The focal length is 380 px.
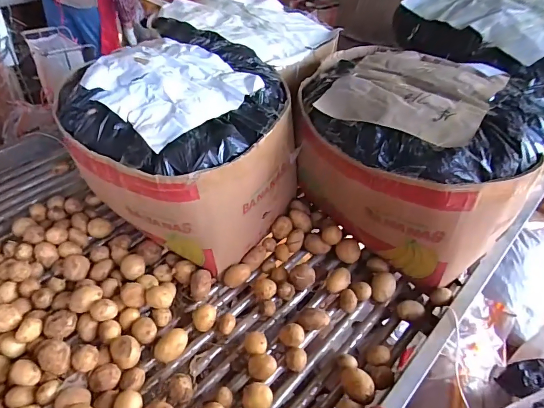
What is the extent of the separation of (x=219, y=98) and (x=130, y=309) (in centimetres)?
38.3

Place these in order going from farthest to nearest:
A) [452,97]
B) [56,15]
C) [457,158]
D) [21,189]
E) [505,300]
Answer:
1. [56,15]
2. [505,300]
3. [21,189]
4. [452,97]
5. [457,158]

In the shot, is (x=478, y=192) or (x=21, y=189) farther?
(x=21, y=189)

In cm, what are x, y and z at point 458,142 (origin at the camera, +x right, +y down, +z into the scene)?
(25.0, -8.3, 52.3)

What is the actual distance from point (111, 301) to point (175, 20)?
0.645 metres

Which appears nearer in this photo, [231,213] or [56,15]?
[231,213]

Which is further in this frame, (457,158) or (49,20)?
(49,20)

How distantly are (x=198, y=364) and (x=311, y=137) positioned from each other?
0.413 meters

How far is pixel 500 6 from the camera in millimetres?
733

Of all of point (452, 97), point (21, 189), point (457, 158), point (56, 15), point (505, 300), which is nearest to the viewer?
point (457, 158)

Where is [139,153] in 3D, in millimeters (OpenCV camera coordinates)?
(-196, -75, 552)

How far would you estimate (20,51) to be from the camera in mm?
1975

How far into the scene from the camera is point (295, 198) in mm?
810

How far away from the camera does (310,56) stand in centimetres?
82.3

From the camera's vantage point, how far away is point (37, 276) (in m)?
0.680

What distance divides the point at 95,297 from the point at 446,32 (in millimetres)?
820

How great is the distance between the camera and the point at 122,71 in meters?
0.642

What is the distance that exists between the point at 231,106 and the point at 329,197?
0.243 meters

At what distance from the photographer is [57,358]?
0.538m

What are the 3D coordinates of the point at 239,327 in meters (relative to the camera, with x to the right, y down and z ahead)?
(-0.057, 0.210, 0.646)

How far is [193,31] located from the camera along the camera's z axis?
32.89 inches

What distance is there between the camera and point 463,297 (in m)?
0.635

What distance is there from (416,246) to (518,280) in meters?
0.861
